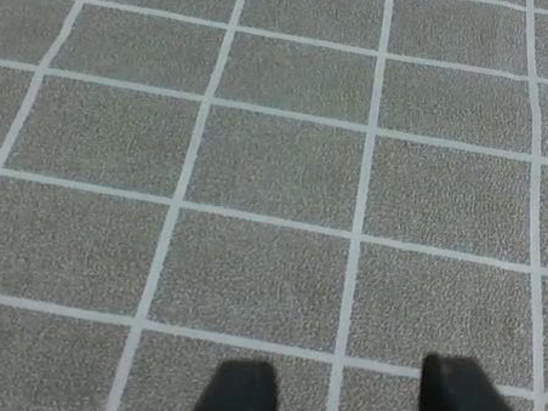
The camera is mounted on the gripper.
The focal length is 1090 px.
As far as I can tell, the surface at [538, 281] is 0.279m from the camera.
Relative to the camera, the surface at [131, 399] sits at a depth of 0.242m.
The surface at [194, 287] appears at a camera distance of 0.265m.
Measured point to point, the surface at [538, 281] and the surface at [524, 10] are 0.117m apart.
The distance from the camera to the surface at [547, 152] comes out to 0.312m.
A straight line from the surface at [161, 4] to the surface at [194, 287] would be 0.111m long.
